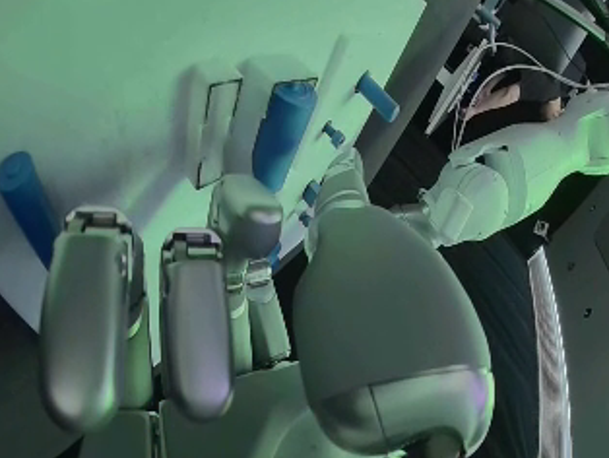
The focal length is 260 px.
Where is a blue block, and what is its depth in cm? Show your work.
Position in the image: (284, 130)
Endpoints: (261, 124), (301, 139)
Size in the image = √((301 − 261)² + (139 − 124)²) = 43 px
Real size ≈ 2.5 cm
Distance = focal length × real size ÷ size in the image = 260 × 2.5 ÷ 43 = 15.1 cm
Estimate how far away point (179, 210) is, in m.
0.16
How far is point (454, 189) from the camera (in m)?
0.31
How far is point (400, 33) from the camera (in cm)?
24.7
